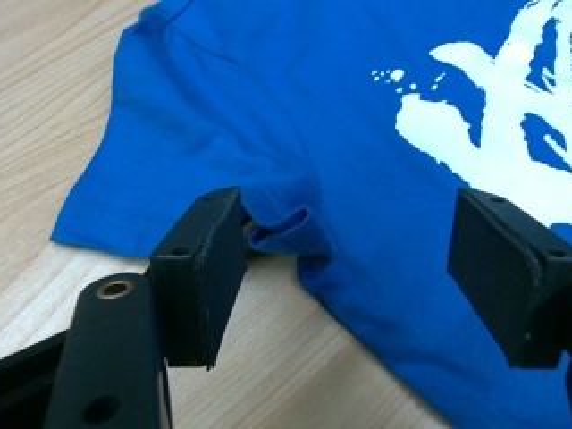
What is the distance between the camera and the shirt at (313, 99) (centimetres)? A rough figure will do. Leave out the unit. 18
